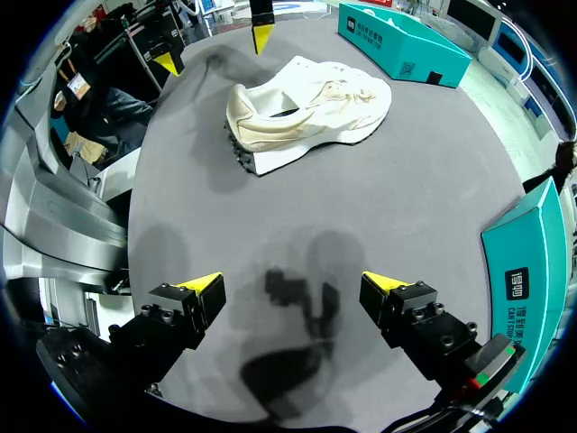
Prompt: does the shoe located at [306, 108] sit closer to the lens than the point at [442, 106] does
(Y/N)
Response: Y.

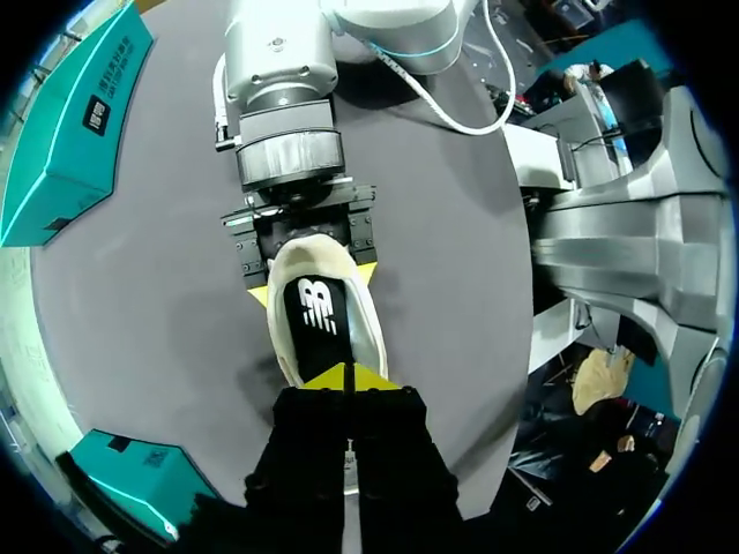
Prompt: does the point at [524, 177] sit closer to the lens than the floppy insole located at [318, 327] does
(Y/N)
Response: N.

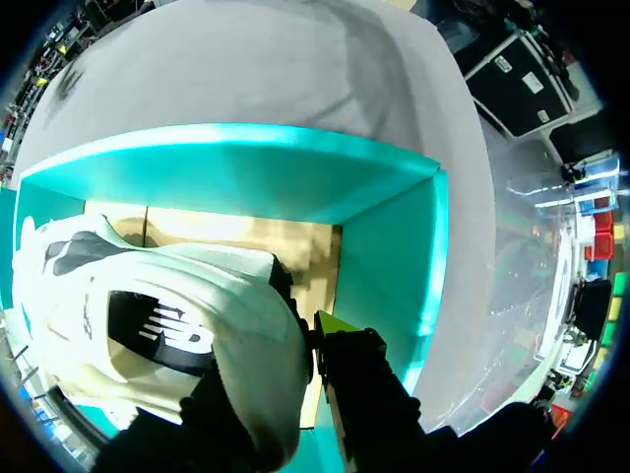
Prompt: does the point at [477, 151] sit closer to the lens than the point at [387, 161] does
(Y/N)
Response: N.

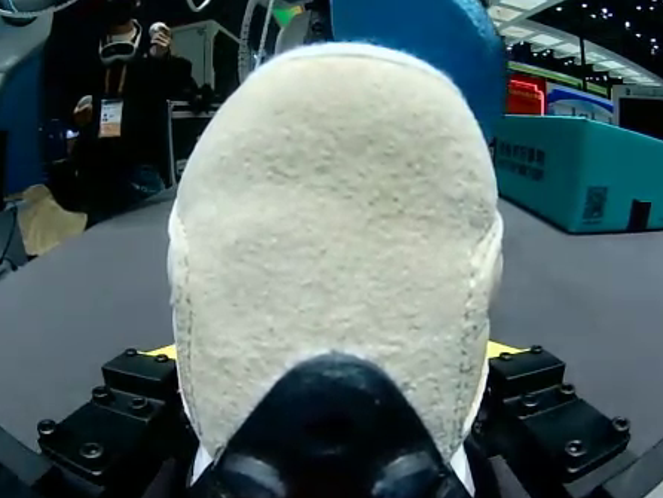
Prompt: does the point at [571, 326] sit closer to the lens than the point at [497, 399] does
(Y/N)
Response: N.

